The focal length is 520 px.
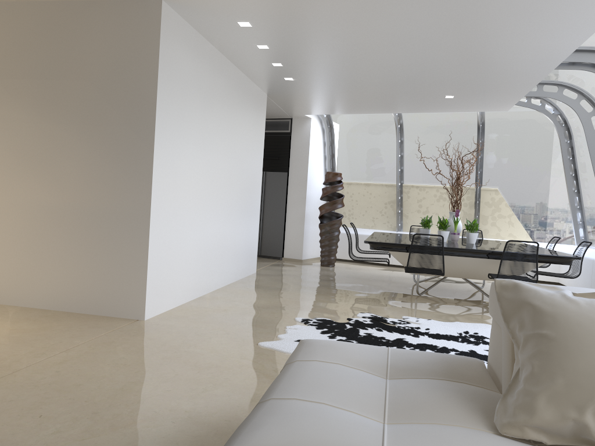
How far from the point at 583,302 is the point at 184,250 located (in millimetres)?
4384

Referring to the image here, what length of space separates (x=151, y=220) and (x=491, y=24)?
3.58 m

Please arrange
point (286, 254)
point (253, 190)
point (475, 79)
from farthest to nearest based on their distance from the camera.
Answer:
point (286, 254)
point (253, 190)
point (475, 79)

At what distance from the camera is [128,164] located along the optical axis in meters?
4.71

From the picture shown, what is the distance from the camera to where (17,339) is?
387 cm

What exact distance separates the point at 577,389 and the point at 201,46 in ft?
16.6

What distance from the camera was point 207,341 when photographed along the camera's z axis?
4.14 meters

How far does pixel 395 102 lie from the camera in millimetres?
8317

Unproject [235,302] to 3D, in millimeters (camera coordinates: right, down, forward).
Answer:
(-697, 900, 5807)

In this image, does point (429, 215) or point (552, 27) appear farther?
point (429, 215)

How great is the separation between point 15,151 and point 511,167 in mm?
8320

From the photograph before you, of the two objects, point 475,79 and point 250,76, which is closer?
point 475,79

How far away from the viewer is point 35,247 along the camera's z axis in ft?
16.1

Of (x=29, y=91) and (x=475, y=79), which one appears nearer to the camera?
(x=29, y=91)

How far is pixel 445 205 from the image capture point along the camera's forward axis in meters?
10.4

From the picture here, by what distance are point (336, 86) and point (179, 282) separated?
12.5 feet

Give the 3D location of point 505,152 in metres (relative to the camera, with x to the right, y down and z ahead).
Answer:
(3.94, -1.34, 9.75)

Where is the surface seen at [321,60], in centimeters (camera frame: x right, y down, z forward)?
(28, -196, 621)

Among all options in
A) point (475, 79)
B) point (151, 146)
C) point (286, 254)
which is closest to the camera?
point (151, 146)

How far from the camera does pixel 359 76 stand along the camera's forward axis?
686 centimetres

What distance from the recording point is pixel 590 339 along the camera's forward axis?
61.3 inches

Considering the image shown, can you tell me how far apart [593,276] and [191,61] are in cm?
651

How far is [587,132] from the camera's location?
25.4 feet
